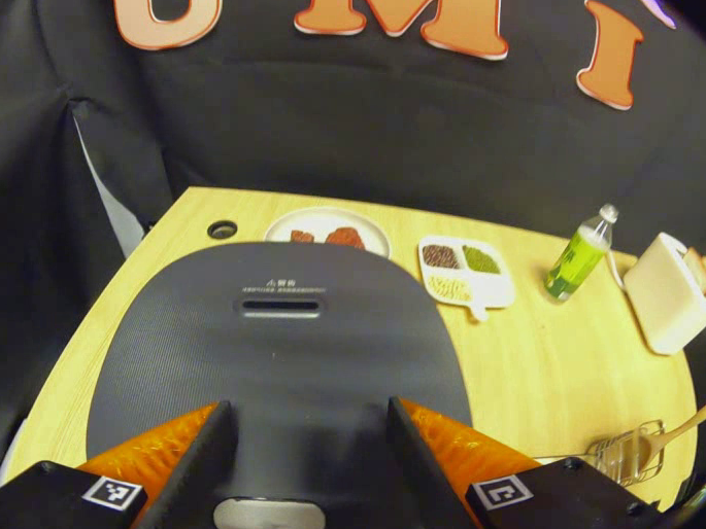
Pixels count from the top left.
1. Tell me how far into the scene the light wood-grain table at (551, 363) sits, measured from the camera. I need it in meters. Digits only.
0.400
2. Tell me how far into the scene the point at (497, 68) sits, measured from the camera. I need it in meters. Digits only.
0.426
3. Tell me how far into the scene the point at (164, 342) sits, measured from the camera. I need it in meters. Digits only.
0.167
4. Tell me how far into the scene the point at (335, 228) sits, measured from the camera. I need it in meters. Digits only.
0.576
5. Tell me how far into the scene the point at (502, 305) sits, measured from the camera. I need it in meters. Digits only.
0.474
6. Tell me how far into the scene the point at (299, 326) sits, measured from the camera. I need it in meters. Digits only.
0.191
